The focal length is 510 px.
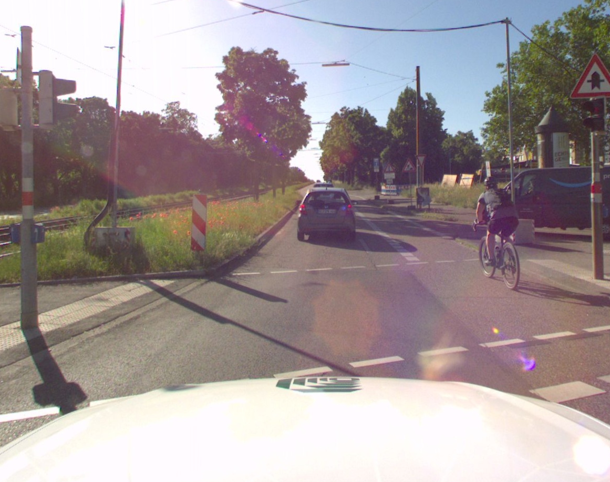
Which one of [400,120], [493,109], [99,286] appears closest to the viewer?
[99,286]

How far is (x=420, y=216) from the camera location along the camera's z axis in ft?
82.6

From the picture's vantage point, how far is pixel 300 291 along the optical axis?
776 centimetres

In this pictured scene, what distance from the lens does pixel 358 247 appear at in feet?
42.9

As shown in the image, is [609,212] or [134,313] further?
[609,212]

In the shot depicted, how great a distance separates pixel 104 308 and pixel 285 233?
33.5 ft

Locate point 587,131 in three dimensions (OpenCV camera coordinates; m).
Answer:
(23.15, -8.93, 40.80)

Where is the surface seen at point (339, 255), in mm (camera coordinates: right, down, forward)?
(776, 297, 11576)

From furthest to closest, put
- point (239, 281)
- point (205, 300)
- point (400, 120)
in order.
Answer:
point (400, 120) > point (239, 281) > point (205, 300)

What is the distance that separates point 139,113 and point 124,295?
7318 cm

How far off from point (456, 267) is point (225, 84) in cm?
2081

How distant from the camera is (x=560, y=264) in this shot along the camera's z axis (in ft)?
33.1

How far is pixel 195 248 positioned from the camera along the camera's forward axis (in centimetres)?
940

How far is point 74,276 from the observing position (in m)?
8.46

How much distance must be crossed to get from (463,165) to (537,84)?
32.7 metres

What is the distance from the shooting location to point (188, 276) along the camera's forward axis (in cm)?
889

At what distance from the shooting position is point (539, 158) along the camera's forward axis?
2572 cm

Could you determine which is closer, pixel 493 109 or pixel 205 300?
pixel 205 300

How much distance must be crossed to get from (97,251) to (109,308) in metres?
3.37

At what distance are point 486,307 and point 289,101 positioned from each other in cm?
2259

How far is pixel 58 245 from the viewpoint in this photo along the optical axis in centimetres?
999

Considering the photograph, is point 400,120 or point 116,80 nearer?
point 116,80

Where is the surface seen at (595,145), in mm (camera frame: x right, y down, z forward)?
(24666, -8050, 42387)
